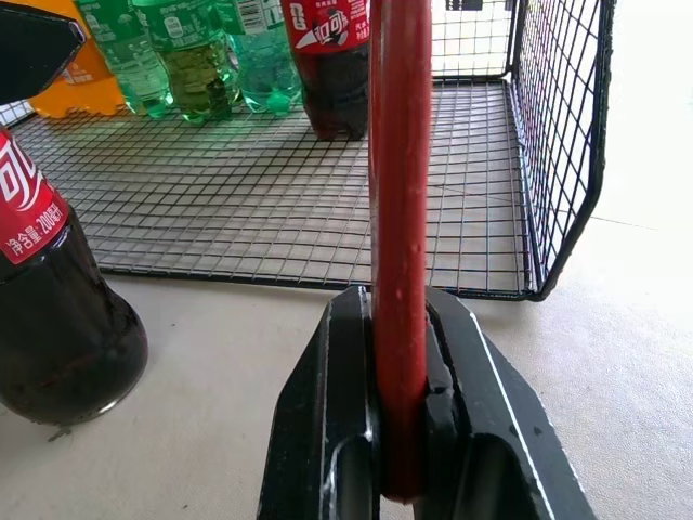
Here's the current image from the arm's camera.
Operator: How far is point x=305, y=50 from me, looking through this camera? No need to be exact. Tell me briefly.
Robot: It's about 271 millimeters away.
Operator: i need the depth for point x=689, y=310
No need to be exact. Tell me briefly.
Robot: Looks like 172 millimeters.
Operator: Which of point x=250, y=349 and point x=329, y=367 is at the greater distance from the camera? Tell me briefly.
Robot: Point x=250, y=349 is farther.
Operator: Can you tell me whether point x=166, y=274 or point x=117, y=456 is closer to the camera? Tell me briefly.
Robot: Should be point x=117, y=456.
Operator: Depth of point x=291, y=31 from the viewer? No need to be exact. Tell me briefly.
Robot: About 270 millimeters.
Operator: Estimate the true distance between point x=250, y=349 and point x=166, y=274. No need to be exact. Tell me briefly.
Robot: Looks like 77 millimeters.
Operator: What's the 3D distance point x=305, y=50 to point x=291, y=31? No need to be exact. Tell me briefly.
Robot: The distance is about 15 millimeters.
